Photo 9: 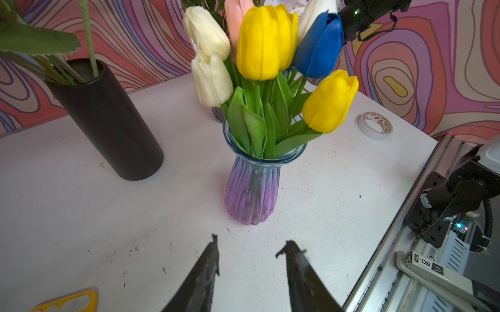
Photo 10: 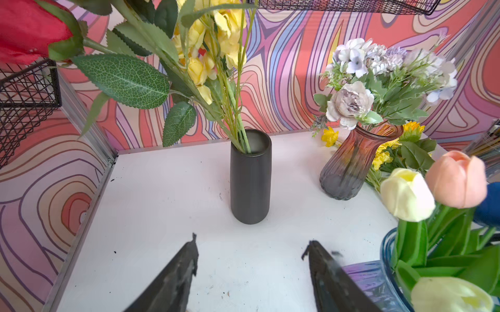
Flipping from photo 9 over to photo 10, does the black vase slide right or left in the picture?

right

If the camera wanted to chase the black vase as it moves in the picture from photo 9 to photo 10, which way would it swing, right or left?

right

